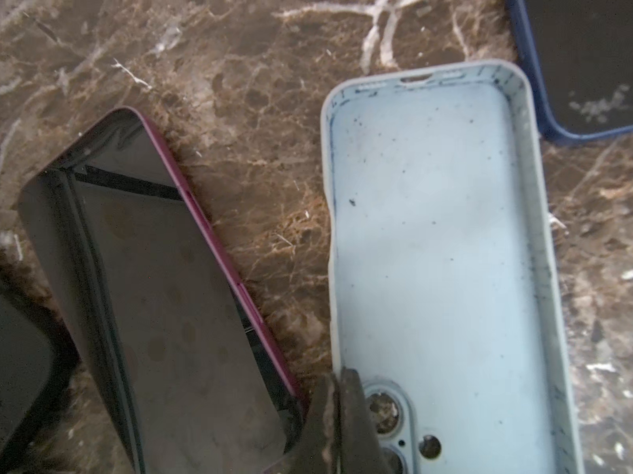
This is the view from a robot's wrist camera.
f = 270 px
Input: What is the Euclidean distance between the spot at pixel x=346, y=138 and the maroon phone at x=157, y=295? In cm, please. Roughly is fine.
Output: 10 cm
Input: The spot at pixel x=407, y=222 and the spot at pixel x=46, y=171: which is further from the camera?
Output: the spot at pixel x=46, y=171
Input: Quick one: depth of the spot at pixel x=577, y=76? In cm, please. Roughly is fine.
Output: 9 cm
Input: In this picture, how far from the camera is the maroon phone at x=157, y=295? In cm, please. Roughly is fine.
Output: 11 cm
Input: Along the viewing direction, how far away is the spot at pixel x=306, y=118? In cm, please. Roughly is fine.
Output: 11 cm
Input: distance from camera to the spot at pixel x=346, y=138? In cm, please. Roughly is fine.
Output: 11 cm
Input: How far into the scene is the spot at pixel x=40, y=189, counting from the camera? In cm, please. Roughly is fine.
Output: 12 cm
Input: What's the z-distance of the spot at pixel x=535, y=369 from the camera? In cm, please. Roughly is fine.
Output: 9 cm
